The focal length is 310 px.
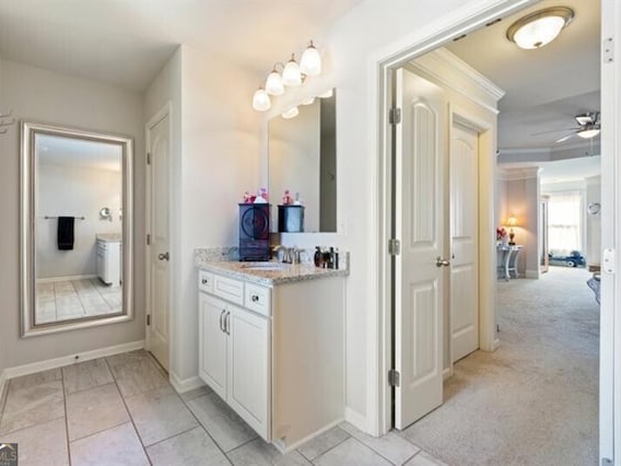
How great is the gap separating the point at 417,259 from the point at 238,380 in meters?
1.25

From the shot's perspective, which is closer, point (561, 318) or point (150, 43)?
point (150, 43)

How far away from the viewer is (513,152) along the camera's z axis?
630 centimetres

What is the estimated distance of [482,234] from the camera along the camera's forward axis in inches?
118

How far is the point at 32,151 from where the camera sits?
247 centimetres

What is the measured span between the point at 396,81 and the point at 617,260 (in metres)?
1.32

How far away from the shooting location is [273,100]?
256 centimetres

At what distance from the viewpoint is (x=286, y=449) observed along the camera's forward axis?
63.7 inches

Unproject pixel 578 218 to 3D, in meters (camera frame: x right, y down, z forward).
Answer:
(7.77, -0.42, 9.33)

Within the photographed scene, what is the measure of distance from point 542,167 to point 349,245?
7.61m

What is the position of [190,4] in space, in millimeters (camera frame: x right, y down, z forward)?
(-715, -1356, 1830)

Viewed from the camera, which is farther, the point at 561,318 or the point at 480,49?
the point at 561,318

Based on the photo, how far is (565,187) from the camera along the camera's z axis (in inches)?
373

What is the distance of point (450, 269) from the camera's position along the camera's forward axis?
2.56 m

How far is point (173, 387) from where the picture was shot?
226cm

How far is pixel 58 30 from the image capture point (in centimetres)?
205

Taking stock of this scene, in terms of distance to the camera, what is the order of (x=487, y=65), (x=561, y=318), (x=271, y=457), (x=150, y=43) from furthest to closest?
(x=561, y=318), (x=487, y=65), (x=150, y=43), (x=271, y=457)

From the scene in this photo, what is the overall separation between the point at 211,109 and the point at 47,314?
2.20m

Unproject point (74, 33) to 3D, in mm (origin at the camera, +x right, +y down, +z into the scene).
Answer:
(-1623, -1371, 2085)

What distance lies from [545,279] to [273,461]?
7959 mm

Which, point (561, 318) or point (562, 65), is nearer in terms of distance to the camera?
point (562, 65)

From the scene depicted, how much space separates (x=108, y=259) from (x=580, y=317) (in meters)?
5.68

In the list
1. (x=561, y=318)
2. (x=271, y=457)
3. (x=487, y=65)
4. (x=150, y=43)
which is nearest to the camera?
(x=271, y=457)
